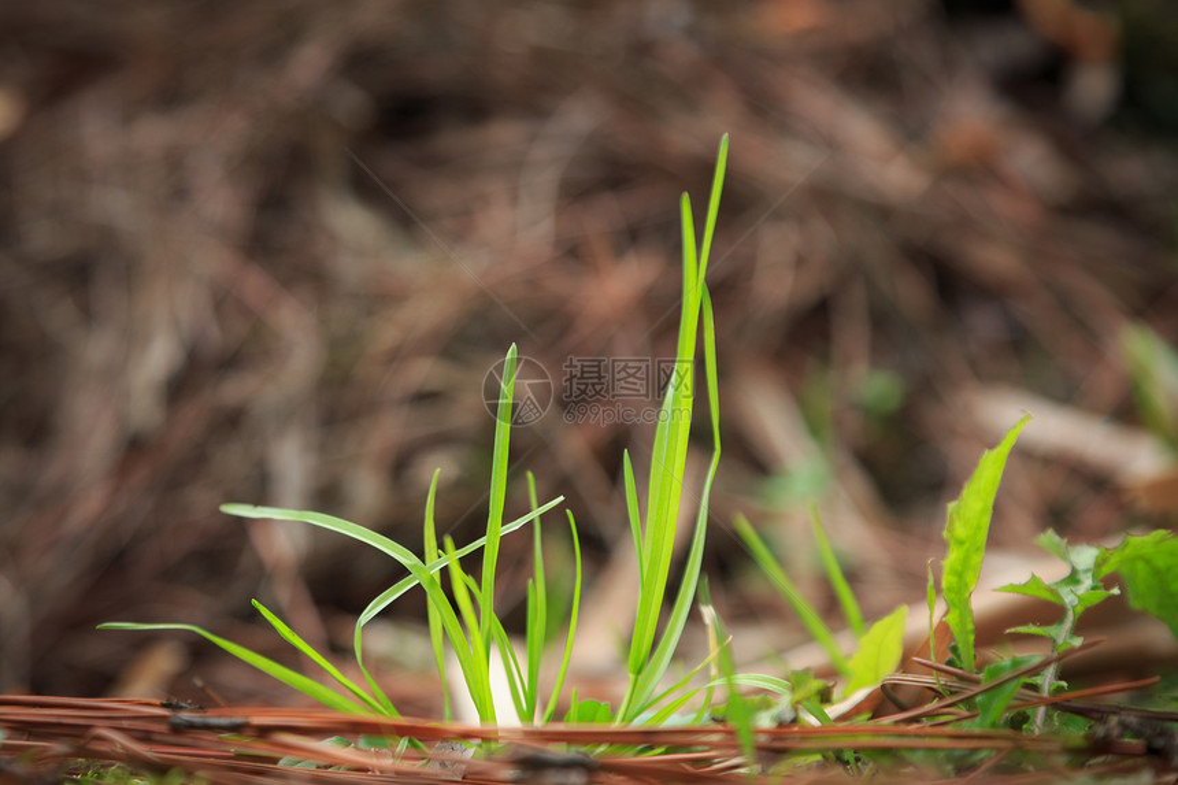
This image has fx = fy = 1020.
Query: What's the depth of the serrated green leaf located at (x=971, y=541) in this frame (inches)?
Result: 8.2 inches
Query: What's the depth of the green grass blade located at (x=669, y=460) in this frame (inches)?
Result: 8.4 inches
Query: What's the depth of the tall grass blade located at (x=497, y=495) in this frame (inches)?
Result: 8.3 inches
Query: What's the depth of the curved grass blade located at (x=260, y=666) in this frame (inches)?
Result: 7.8 inches
Query: What's the depth of the spot at (x=886, y=641) in this frame (inches)?
Result: 9.0 inches
